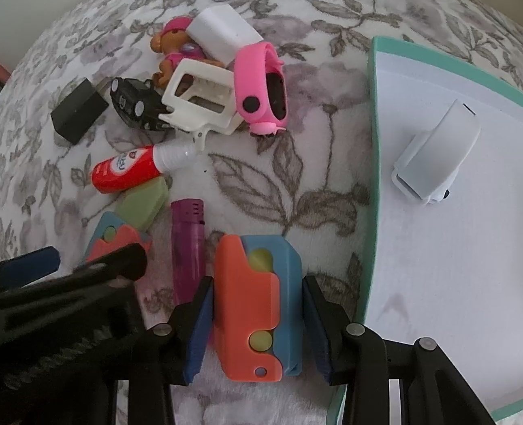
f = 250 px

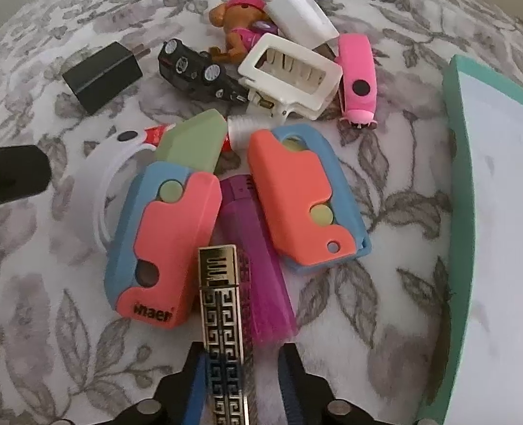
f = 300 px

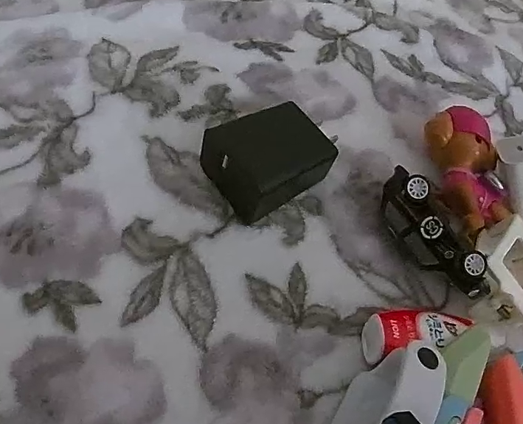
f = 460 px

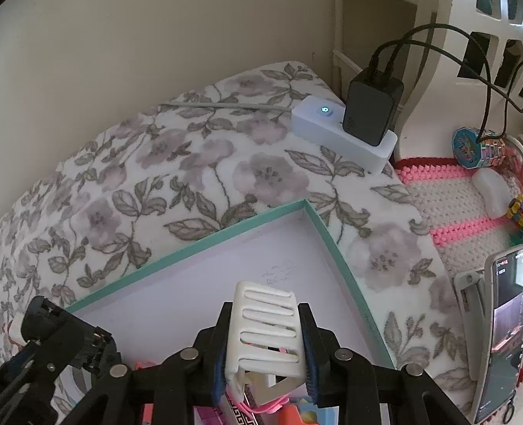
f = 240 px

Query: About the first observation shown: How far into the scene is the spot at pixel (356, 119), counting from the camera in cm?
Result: about 14.0 cm
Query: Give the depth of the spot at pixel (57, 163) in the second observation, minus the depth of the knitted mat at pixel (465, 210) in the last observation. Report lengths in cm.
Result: -3.3 cm
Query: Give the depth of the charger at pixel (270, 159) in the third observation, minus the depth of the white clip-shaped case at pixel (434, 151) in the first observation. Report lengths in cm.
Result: 11.3 cm
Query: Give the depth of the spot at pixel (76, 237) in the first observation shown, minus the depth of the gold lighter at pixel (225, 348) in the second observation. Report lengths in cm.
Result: 5.2 cm
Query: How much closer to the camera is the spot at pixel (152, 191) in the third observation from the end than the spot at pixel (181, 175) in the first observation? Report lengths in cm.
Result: 2.7 cm
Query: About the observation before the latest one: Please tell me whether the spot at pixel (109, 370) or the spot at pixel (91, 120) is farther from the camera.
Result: the spot at pixel (91, 120)
